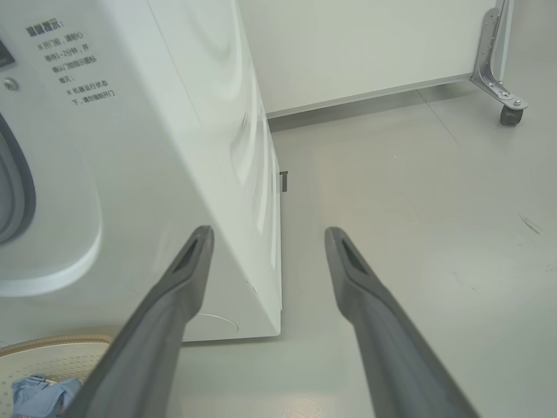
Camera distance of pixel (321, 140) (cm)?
79.6 cm

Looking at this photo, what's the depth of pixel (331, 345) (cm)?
42.1 cm

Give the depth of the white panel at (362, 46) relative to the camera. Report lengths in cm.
68.8 cm

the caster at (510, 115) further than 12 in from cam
yep

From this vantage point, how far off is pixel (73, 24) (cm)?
13.1 cm

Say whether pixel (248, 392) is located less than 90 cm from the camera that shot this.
yep

